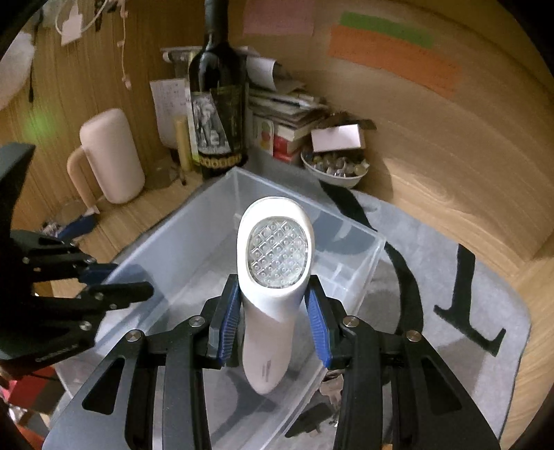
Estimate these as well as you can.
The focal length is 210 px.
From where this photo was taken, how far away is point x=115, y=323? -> 16.7 cm
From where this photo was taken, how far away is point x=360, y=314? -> 19.6 cm
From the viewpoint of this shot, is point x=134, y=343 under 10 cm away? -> Yes
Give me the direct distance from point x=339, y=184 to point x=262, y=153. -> 12.8 cm
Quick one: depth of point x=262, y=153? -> 32.1 cm
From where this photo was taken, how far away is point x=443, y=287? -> 21.1 cm
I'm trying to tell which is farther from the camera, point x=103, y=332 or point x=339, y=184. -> Point x=339, y=184
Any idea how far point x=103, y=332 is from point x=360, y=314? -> 27.8 cm
